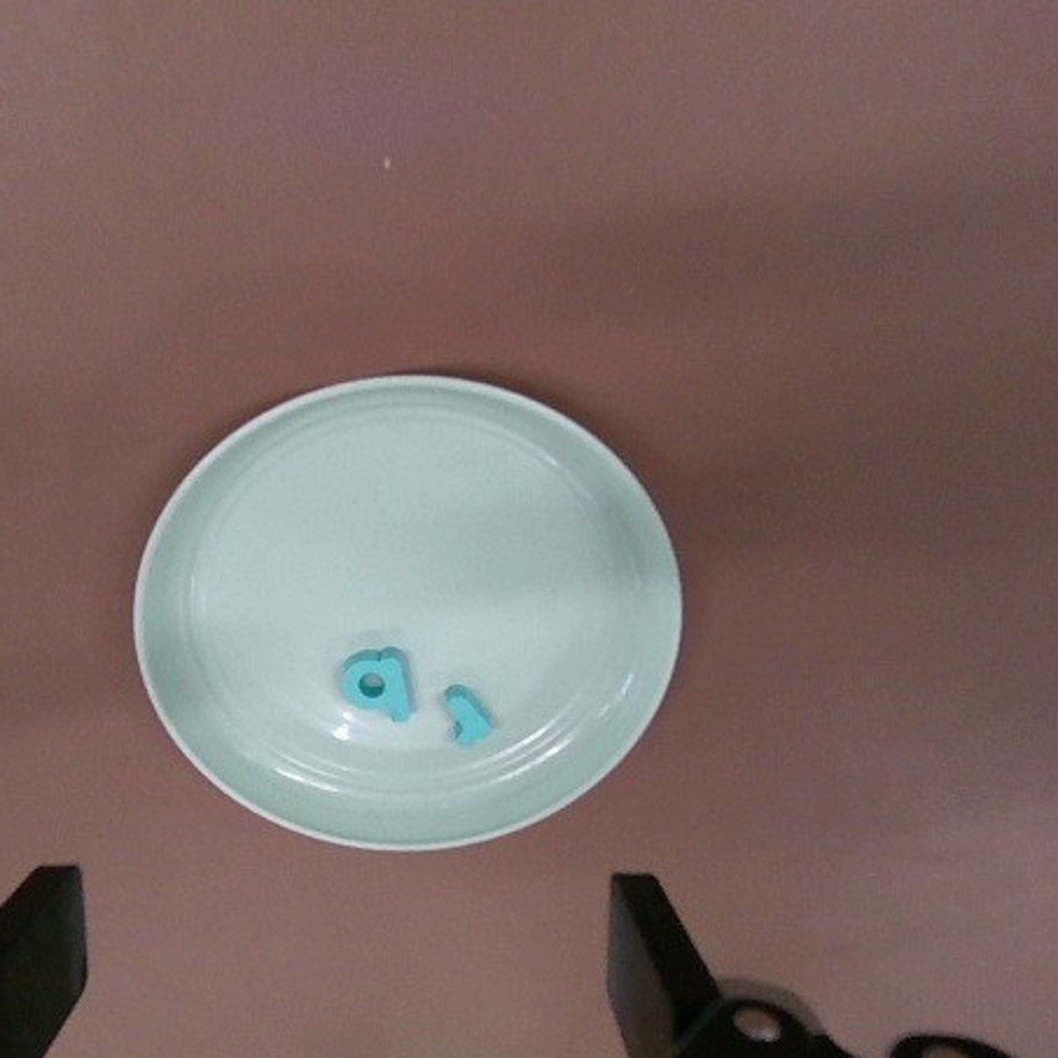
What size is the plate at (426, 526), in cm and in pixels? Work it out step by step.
Physical size: about 19.6 cm
Opposite edges: (136, 613), (680, 613)
Apparent size = 680 - 136 = 544 px
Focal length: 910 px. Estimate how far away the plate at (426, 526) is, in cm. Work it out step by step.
Depth = focal length * physical size / apparent size = 910 * 19.6 / 544 = 32.8 cm
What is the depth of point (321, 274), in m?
0.295
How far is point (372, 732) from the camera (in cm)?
37.2
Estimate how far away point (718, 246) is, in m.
0.294
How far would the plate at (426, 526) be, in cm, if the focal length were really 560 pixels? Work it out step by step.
Depth = focal length * physical size / apparent size = 560 * 19.6 / 544 = 20.2 cm
